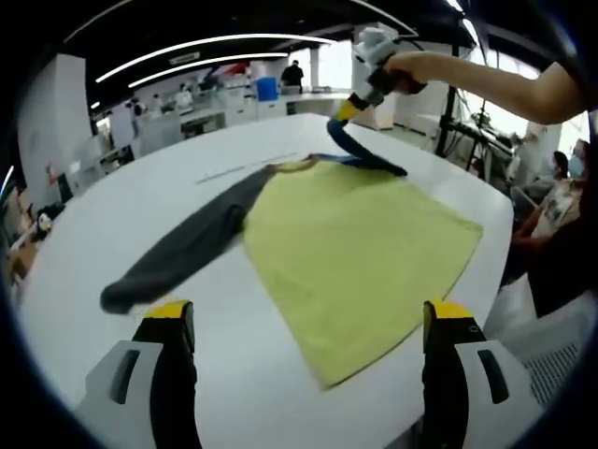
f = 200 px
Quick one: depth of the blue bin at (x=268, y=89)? Roughly 2202 mm from the viewpoint.
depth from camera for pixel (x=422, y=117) 1703 mm, roughly.
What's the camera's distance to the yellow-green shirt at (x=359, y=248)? The yellow-green shirt at (x=359, y=248) sits about 258 mm away.
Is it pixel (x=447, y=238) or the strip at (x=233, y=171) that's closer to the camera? Pixel (x=447, y=238), by the look of it.
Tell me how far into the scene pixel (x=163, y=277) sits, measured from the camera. Pixel (x=163, y=277) sits about 209 mm away.
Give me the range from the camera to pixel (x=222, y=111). Depth: 1891 mm.
